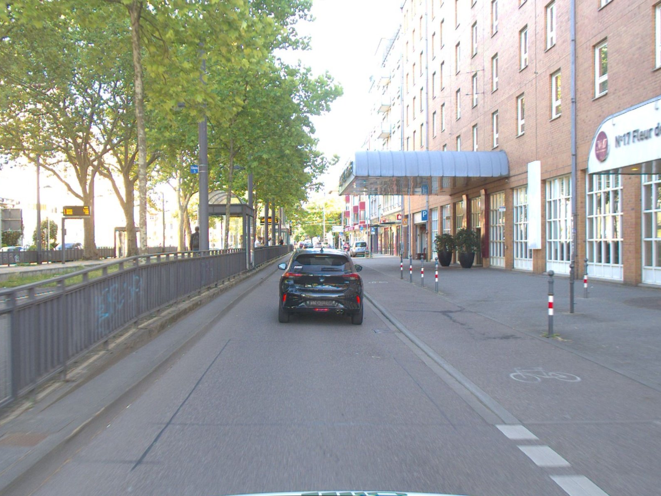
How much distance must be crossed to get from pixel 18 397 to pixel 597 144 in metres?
14.9

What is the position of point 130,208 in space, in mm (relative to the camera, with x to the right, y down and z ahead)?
(-16934, -3166, 56297)

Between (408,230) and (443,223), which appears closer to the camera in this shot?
(443,223)

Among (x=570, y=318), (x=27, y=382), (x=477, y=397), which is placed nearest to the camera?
(x=27, y=382)

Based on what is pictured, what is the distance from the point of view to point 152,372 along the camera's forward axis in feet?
24.3

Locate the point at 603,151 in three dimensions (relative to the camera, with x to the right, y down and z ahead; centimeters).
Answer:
(656, -222, 1612)

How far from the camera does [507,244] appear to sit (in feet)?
106

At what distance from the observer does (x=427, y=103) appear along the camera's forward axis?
169 feet

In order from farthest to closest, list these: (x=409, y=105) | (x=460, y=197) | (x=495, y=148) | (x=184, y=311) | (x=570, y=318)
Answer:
(x=409, y=105) → (x=460, y=197) → (x=495, y=148) → (x=570, y=318) → (x=184, y=311)

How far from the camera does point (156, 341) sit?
9493mm

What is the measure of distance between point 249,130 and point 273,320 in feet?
34.1

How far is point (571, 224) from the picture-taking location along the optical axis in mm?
25380

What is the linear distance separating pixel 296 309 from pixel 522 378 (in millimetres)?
5416

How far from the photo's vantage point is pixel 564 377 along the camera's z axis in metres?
7.80

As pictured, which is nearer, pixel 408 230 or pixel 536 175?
pixel 536 175

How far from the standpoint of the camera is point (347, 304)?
12.5 metres

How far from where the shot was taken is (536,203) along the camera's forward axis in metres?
28.0

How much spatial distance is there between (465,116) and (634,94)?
20350mm

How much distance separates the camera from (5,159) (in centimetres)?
4560

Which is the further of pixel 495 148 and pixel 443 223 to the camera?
pixel 443 223

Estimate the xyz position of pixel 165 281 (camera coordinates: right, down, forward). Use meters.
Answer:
(-2.73, 0.53, 11.01)

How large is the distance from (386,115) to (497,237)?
42462 millimetres

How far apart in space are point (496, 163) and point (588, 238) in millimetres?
8869
